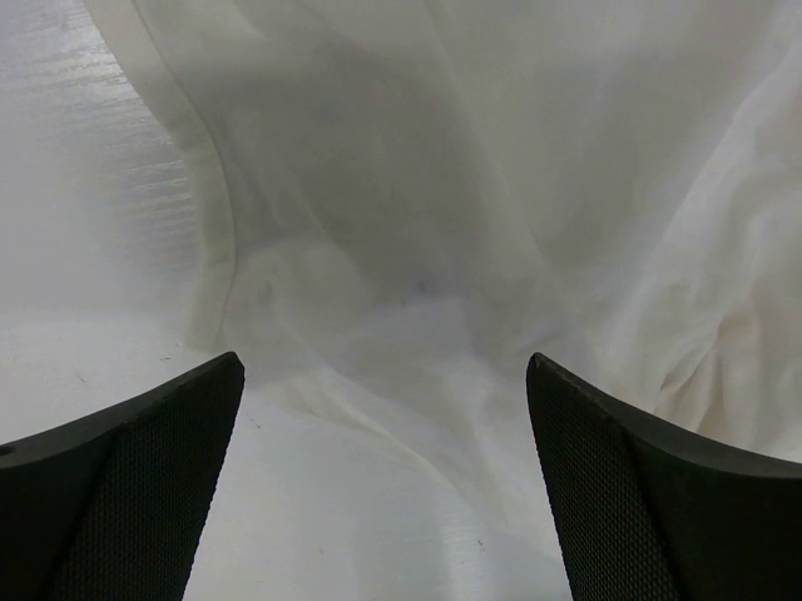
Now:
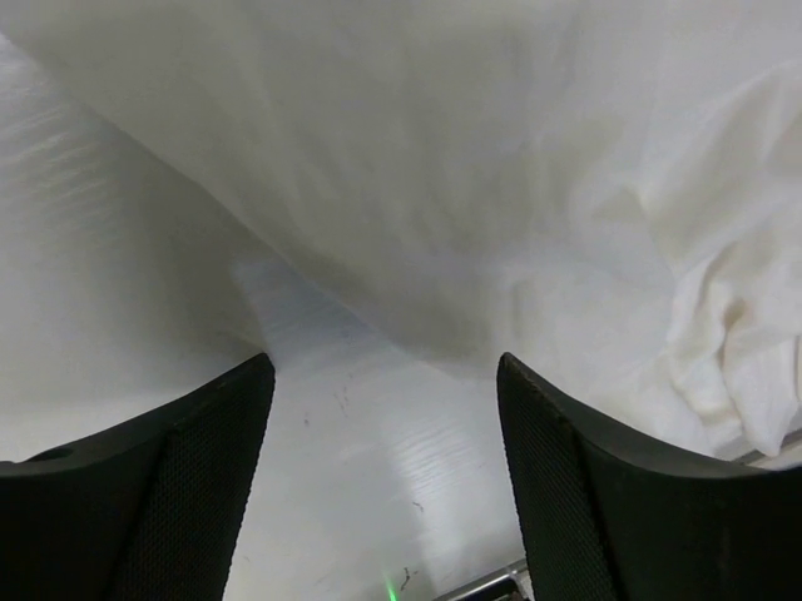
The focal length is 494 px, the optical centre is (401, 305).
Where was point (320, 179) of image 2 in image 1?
[513, 223]
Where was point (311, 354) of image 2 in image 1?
[454, 361]
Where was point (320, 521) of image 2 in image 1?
[395, 529]
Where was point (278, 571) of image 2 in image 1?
[340, 573]
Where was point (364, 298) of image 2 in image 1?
[510, 324]
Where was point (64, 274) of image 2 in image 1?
[321, 251]
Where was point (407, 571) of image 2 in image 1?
out of view
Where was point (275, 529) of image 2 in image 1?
[357, 523]
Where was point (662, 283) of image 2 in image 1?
[751, 374]
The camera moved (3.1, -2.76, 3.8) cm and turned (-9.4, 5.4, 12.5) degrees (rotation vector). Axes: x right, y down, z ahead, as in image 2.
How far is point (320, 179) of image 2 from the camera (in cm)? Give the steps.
In image 1: (513, 223)
Lens distortion: small
With the camera's turn undone = (513, 223) rotated by (9.4, -5.4, -12.5) degrees = (439, 121)
Shift in x = 439 - 320 = 119 px
Pixels from centre = 439 - 401 = 38 px
Depth = (focal length * move right - pixels from centre * move ahead) / shift = (494 * 3.1 - 38 * 3.8) / 119 = (1531.4 - 144.4) / 119 = 1387 / 119 = 11.7 cm
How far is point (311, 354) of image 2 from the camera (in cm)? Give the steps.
In image 1: (454, 361)
Lens distortion: small
With the camera's turn undone = (454, 361) rotated by (9.4, -5.4, -12.5) degrees = (409, 273)
Shift in x = 409 - 311 = 98 px
Pixels from centre = 409 - 401 = 8 px
Depth = (focal length * move right - pixels from centre * move ahead) / shift = (494 * 3.1 - 8 * 3.8) / 98 = (1531.4 - 30.4) / 98 = 1501 / 98 = 15.3 cm
